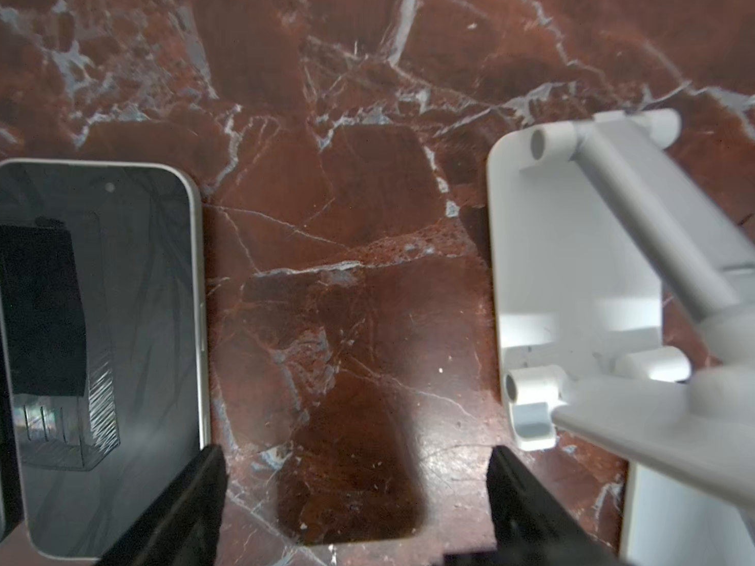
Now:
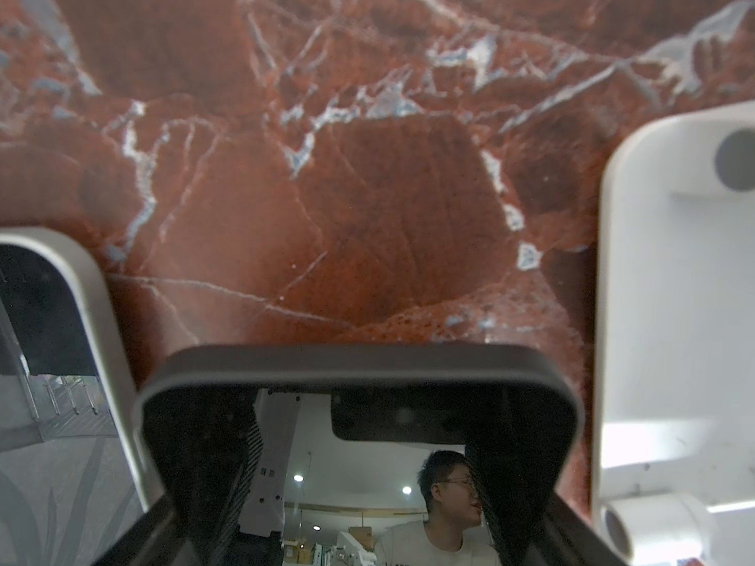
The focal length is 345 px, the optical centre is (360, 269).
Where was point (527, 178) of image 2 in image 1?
[449, 163]
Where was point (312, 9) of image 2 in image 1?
[337, 68]
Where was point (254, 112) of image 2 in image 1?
[302, 115]
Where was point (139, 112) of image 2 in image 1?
[237, 110]
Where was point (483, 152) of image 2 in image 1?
[424, 147]
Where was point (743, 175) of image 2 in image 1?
[539, 152]
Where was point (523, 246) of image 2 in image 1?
[448, 202]
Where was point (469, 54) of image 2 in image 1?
[416, 96]
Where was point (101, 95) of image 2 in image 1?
[218, 99]
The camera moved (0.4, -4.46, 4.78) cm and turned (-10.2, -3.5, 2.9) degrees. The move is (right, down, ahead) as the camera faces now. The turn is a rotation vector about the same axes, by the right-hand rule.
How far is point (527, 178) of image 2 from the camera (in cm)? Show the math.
In image 1: (449, 163)
Lens distortion: small
Without the rotation = (449, 163) rotated by (10.2, 3.5, -2.9) degrees = (472, 83)
Parallax in y = 83 − 178 = -95 px
Pixels from centre = 83 − 269 = -186 px
Depth = (focal length × move down − pixels from centre × move ahead) / parallax = (345 × (-4.46) − (-186) × 4.78) / (-95) = (-1538.7 − (-889.08)) / (-95) = -649.62 / (-95) = 6.8 cm
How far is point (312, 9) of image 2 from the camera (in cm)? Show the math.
In image 1: (337, 68)
Lens distortion: small, but non-square pixels can throw off triangulation
Depth ≈ 6.4 cm
